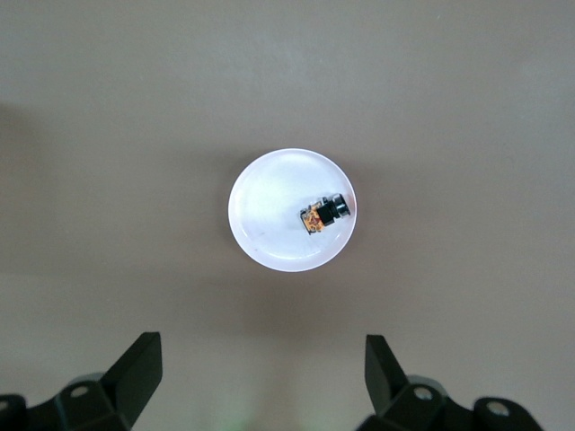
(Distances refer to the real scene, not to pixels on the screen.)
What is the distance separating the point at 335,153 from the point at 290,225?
0.124 meters

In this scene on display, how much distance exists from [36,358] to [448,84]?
2.546ft

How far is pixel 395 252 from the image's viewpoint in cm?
53.2

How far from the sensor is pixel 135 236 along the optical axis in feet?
1.721

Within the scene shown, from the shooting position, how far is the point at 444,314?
55.9 cm

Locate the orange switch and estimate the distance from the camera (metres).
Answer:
(322, 215), 0.485 metres

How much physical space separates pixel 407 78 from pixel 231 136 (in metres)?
0.252

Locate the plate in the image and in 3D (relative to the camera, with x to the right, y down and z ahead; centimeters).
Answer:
(270, 216), at (-2.8, 0.0, 51.4)

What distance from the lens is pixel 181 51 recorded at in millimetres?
456

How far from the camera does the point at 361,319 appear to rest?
0.560m

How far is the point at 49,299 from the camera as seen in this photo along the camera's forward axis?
55.2cm

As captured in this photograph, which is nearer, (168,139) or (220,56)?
(220,56)

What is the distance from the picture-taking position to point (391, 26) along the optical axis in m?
0.449

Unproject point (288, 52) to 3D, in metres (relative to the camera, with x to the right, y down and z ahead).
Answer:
(-0.001, -0.217, 0.457)

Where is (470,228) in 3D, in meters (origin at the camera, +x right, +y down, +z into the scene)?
(0.272, 0.017, 0.521)

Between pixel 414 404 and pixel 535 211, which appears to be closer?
pixel 414 404

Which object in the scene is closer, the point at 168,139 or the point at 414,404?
the point at 414,404

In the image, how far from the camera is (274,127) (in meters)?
0.483

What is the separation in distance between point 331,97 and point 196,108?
185mm
